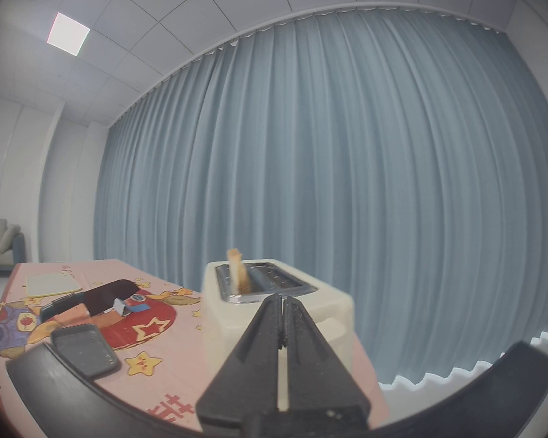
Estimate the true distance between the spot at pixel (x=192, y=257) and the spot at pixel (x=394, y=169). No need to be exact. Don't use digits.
One thousand two hundred seventy millimetres.
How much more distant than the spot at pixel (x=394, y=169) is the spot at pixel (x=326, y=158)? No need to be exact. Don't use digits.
One hundred forty-four millimetres.
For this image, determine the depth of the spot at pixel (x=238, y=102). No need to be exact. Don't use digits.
One thousand fifty-five millimetres.
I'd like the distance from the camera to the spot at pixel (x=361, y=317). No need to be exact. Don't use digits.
Seven hundred twenty-three millimetres.
